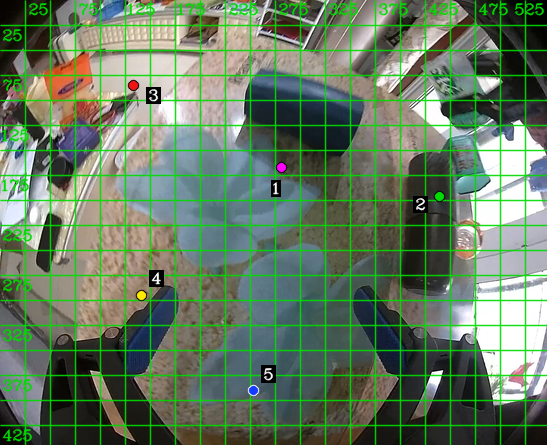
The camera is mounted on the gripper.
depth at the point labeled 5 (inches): 5.9
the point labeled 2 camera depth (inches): 7.1
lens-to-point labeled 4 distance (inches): 5.9
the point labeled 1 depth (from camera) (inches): 8.1
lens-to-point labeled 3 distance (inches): 36.9
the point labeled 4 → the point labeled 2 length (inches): 12.5
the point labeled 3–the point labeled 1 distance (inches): 58.1
